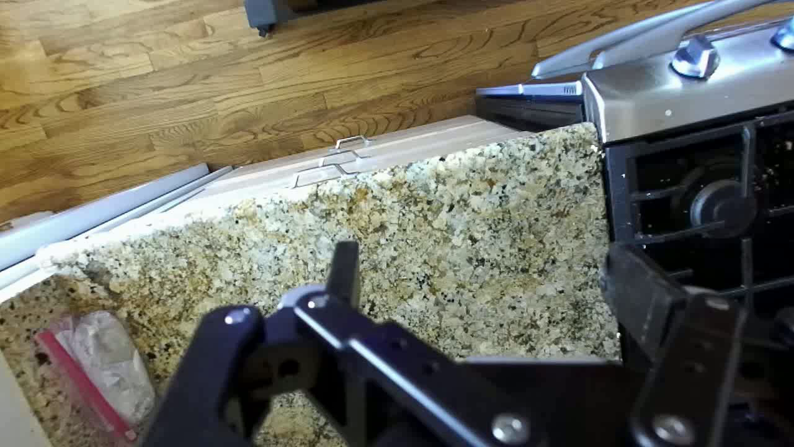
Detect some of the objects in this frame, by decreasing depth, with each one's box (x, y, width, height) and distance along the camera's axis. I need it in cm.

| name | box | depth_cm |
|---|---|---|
| white drawer cabinet | [184, 115, 341, 92] | 99.8 |
| clear plastic zip bag | [36, 311, 120, 134] | 60.5 |
| stainless steel gas stove | [478, 0, 316, 319] | 56.3 |

